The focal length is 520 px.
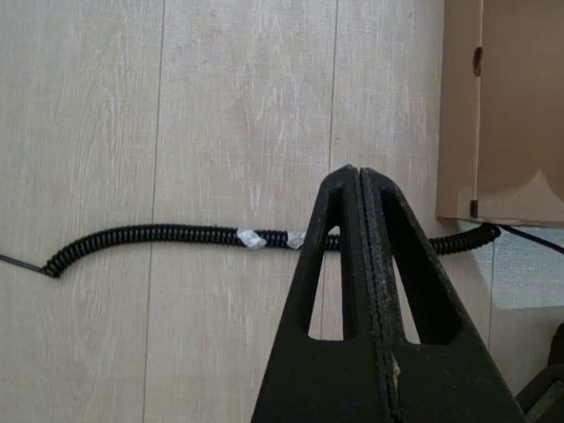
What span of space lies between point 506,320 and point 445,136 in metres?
0.24

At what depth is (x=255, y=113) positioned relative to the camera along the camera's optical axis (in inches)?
25.20

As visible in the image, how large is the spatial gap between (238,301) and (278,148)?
7.57 inches

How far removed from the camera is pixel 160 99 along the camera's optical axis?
0.64 metres

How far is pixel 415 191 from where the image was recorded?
24.96 inches

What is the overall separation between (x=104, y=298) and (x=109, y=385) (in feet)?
0.34

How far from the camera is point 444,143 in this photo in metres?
0.61

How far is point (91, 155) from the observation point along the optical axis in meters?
0.64

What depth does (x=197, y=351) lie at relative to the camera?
638 mm

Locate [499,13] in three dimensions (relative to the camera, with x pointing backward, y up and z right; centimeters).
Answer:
(-62.8, 24.6, 27.0)

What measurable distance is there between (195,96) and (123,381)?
354 millimetres

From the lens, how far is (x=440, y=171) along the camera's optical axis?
2.028ft

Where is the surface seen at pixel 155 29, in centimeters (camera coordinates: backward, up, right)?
(-64.0, 22.2, -15.3)

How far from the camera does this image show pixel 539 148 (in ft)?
2.06

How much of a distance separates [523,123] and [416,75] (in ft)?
0.48

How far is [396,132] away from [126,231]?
13.69 inches

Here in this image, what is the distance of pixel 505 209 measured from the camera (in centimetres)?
62.9

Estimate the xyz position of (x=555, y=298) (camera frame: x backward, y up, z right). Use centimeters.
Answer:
(-63.5, -10.9, 34.4)
